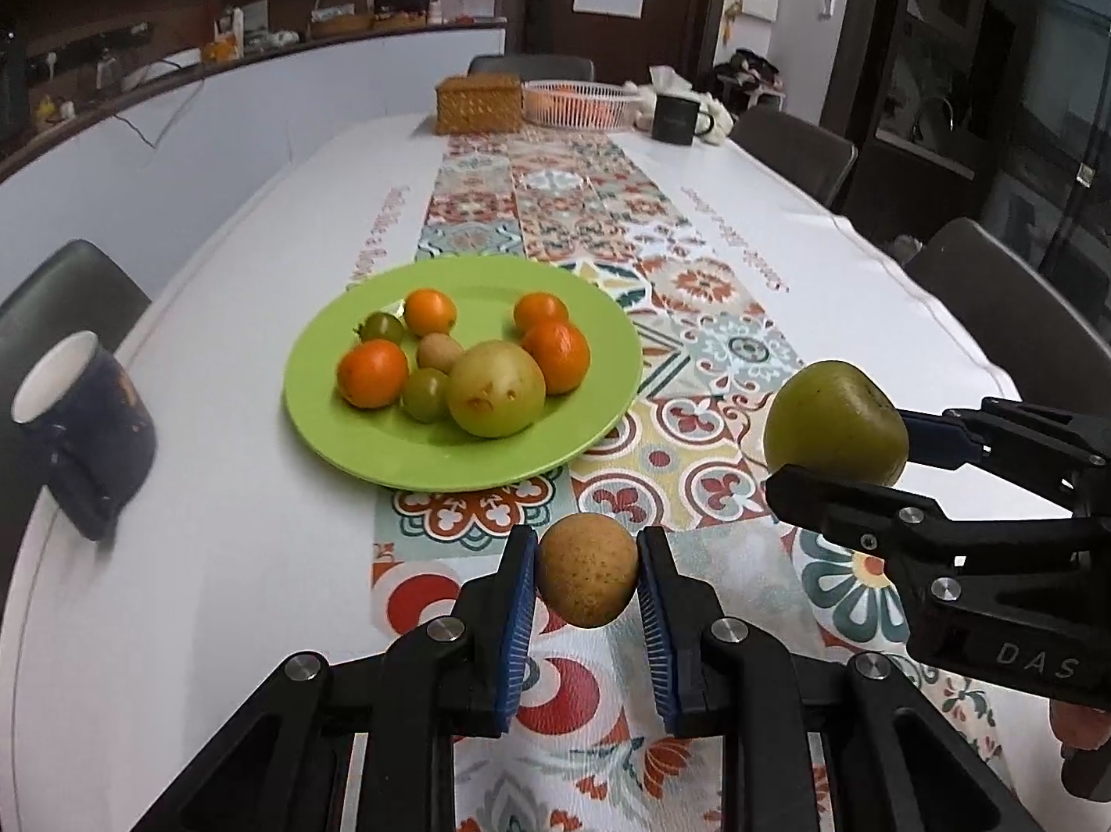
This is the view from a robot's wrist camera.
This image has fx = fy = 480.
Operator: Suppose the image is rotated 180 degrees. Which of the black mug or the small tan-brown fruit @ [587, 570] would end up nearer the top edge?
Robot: the small tan-brown fruit
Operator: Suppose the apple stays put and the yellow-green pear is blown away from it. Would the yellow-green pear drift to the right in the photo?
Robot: no
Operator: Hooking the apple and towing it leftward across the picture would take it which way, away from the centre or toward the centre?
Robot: toward the centre
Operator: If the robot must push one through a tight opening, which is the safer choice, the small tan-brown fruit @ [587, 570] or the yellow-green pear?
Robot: the small tan-brown fruit
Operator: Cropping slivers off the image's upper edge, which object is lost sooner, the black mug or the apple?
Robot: the black mug
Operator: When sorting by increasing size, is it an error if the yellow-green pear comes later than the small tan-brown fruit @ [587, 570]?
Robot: no
